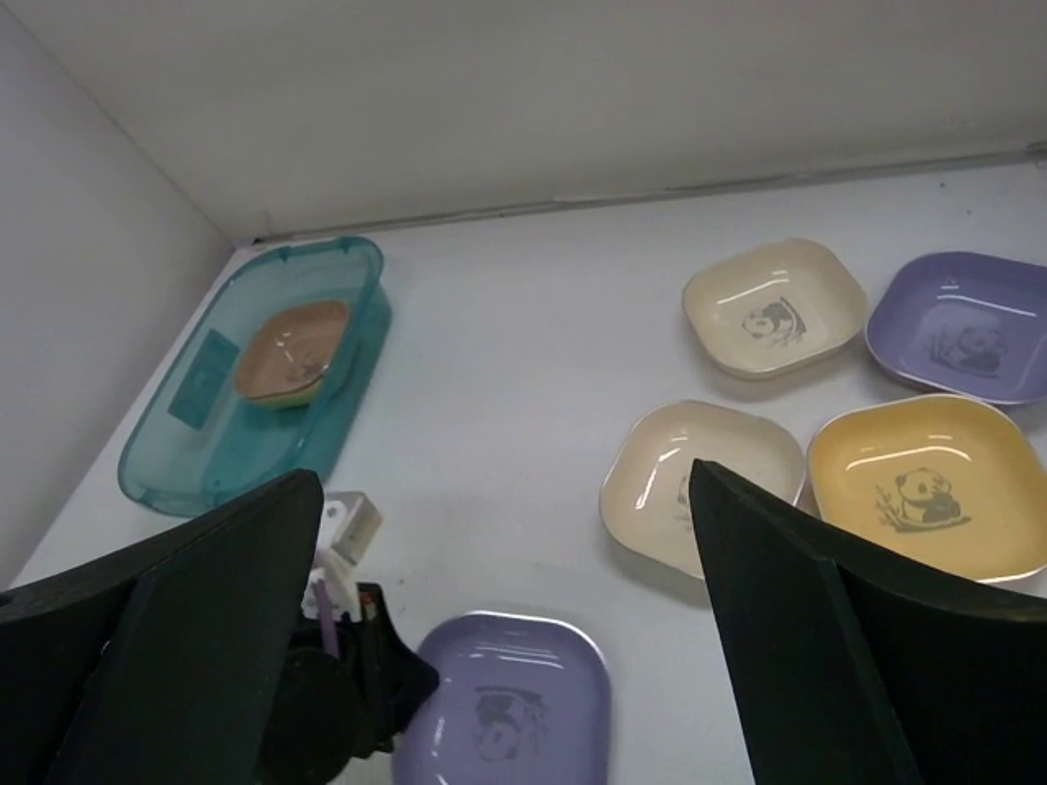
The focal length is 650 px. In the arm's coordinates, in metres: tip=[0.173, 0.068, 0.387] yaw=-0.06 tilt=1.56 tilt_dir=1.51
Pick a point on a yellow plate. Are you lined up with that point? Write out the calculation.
Yellow plate: at (933, 478)
Spot straight below the gripper: (711, 765)
Error right in the image ≈ 0.196 m
Error up in the image ≈ 0.173 m
Image right, in the arm's axes = (cos(yaw), sin(yaw)) = (cos(-0.06), sin(-0.06)) = (0.998, -0.060)
Image up, in the arm's axes = (-sin(yaw), cos(yaw)) = (0.060, 0.998)
Move = error right * image right + error up * image up = 0.196 * (0.998, -0.060) + 0.173 * (0.060, 0.998) = (0.206, 0.161) m
New position = tip + move = (0.173, 0.068) + (0.206, 0.161) = (0.379, 0.229) m
Distance to move = sqrt(0.206^2 + 0.161^2) = 0.261 m
Lined up (within 0.02 m)? 0.261 >= 0.02, so no
